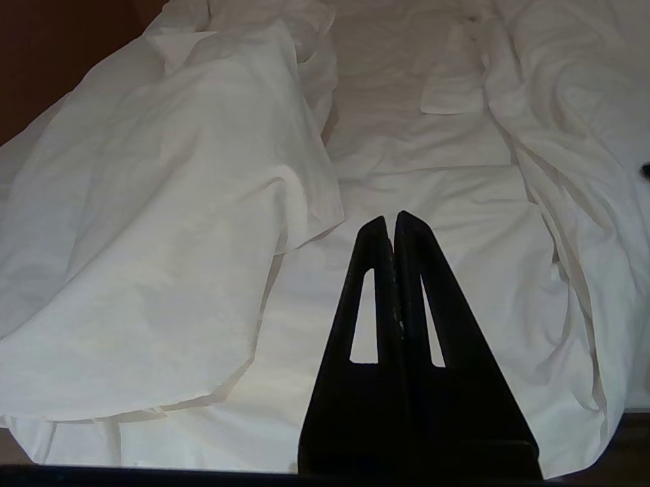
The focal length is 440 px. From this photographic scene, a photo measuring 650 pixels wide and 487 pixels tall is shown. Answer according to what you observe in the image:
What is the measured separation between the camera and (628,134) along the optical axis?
15.03 inches

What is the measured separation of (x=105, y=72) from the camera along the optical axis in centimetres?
55.8

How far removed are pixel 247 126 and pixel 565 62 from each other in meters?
0.366

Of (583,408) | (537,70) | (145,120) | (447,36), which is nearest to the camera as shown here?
(583,408)

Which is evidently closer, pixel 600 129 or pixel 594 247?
pixel 594 247

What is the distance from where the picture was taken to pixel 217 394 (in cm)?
37.3

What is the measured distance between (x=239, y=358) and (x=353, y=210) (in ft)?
0.580

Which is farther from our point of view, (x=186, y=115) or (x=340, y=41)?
(x=340, y=41)

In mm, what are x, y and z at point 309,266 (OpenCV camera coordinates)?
(-13, 22, 409)

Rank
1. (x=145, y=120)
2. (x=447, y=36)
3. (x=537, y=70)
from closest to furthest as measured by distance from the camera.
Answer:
(x=145, y=120) → (x=537, y=70) → (x=447, y=36)

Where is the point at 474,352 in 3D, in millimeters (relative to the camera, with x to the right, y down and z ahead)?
(29, 21, 83)

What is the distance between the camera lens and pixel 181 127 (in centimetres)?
35.9

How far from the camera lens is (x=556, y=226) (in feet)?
1.211

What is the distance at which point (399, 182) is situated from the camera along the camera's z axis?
0.454 metres

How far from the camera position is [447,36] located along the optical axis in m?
0.741

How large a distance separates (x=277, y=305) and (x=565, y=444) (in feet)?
0.850

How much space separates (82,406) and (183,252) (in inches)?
5.96

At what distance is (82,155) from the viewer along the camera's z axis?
46.2 cm

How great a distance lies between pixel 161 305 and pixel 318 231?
14.7cm

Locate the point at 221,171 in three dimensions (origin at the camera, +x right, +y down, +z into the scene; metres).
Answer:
(-0.079, -0.056, 0.347)

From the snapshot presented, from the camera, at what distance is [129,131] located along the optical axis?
0.400 metres

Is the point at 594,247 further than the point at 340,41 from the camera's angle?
No

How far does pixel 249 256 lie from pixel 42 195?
23.3cm
